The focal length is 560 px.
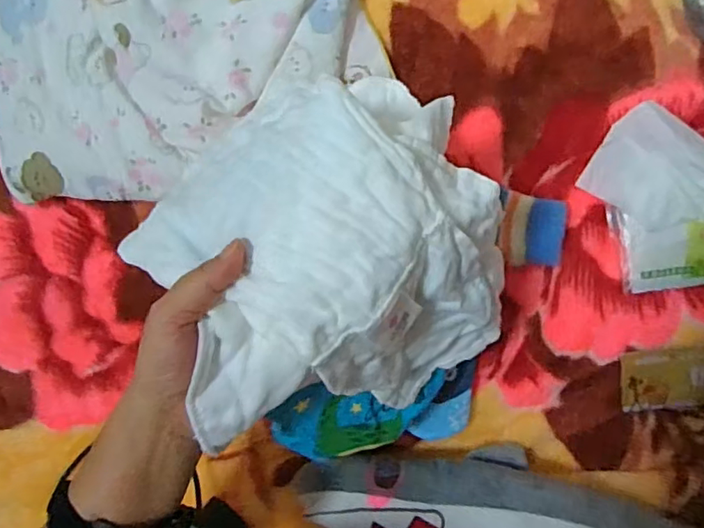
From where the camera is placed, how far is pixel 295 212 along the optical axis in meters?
0.29

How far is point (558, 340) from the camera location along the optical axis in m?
0.47

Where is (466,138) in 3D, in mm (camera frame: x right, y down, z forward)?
(94, -103, 470)

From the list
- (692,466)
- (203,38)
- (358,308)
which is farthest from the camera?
(692,466)

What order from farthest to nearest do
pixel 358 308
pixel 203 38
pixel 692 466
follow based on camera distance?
pixel 692 466, pixel 203 38, pixel 358 308

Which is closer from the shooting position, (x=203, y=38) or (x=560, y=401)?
(x=203, y=38)

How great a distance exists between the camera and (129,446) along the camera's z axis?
30.7cm

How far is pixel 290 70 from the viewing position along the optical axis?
0.44 meters

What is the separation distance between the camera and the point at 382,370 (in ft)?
1.12

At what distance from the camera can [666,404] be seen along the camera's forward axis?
474 millimetres

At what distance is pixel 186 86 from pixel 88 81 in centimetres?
8.7

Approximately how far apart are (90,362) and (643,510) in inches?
19.09

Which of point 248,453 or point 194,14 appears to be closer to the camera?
point 194,14

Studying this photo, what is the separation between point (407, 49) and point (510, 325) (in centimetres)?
24.3

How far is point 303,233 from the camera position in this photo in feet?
0.94

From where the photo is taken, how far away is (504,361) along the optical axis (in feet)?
1.58

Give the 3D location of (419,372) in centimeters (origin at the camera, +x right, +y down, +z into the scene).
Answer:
(4.7, 7.6, 39.7)

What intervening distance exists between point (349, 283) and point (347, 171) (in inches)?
2.28

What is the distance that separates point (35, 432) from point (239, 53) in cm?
39.9

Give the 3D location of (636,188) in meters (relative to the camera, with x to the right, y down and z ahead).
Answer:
(0.216, -0.058, 0.447)

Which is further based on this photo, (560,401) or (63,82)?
(560,401)

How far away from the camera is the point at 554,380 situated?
0.48 m

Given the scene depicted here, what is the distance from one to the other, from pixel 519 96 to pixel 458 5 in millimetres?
89
